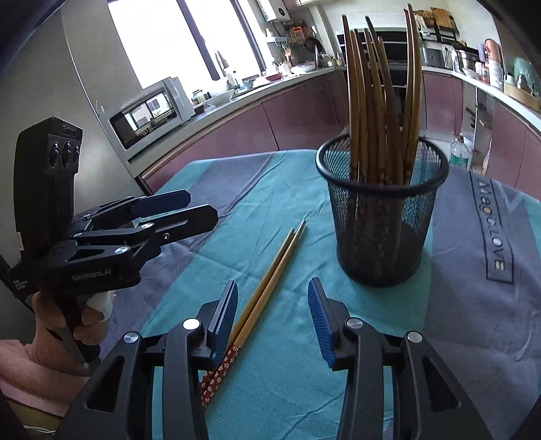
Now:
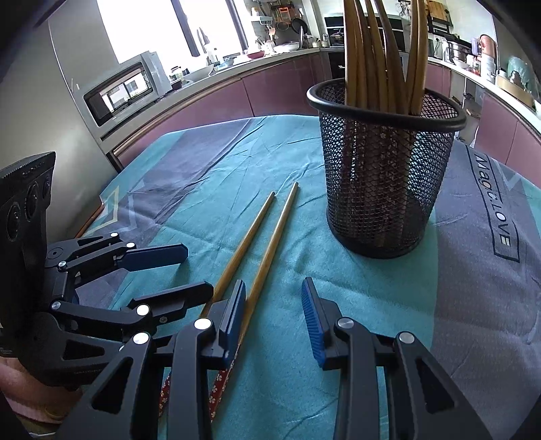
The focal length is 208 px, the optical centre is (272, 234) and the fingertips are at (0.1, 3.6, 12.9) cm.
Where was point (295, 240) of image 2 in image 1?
[309, 272]
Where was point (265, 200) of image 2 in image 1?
[286, 236]
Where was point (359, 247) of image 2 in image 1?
[361, 278]
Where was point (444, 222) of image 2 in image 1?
[439, 253]
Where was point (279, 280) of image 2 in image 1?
[295, 304]
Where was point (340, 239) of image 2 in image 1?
[346, 271]
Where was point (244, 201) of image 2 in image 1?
[268, 236]
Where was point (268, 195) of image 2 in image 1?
[289, 231]
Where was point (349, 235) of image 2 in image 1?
[353, 268]
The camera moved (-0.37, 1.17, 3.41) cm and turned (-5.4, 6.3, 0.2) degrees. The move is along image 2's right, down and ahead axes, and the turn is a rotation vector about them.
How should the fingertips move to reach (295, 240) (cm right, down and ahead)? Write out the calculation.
Match in image 1: (309, 272)
Lens distortion: small
Corrected for the turn = (309, 272) rotated by (5.4, -6.3, -0.2) degrees = (286, 252)
Disparity in y = 252 - 240 = 12 px
Pixels from centre = 252 - 234 = 18 px
Depth = (focal length · move down - pixels from centre · move ahead) / disparity = (208 · 1.17 - 18 · 3.41) / 12 = (243.36 - 61.38) / 12 = 181.98 / 12 = 15.2 cm
Right of the camera = (x - centre x) · depth / focal length = (295 - 272) · 15.2 / 208 = 1.7 cm
Down from the camera = (y - centre y) · depth / focal length = (240 - 234) · 15.2 / 208 = 0.4 cm
Offset = (right, down, depth) - fingertips = (1.7, 0.4, 15.2) - (0.1, 3.6, 12.9) = (1.6, -3.2, 2.3) cm
Between the fingers? no
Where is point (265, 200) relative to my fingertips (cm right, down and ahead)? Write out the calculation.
Match in image 1: (286, 236)
Lens distortion: small
Corrected for the turn = (286, 236) rotated by (5.4, -6.3, -0.2) degrees = (263, 216)
Disparity in y = 216 - 200 = 16 px
Pixels from centre = 216 - 234 = -18 px
Depth = (focal length · move down - pixels from centre · move ahead) / disparity = (208 · 1.17 - (-18) · 3.41) / 16 = (243.36 - (-61.38)) / 16 = 304.74 / 16 = 19.0 cm
Right of the camera = (x - centre x) · depth / focal length = (265 - 272) · 19.0 / 208 = -0.6 cm
Down from the camera = (y - centre y) · depth / focal length = (200 - 234) · 19.0 / 208 = -3.1 cm
Offset = (right, down, depth) - fingertips = (-0.6, -3.1, 19.0) - (0.1, 3.6, 12.9) = (-0.7, -6.7, 6.1) cm
Between the fingers? no
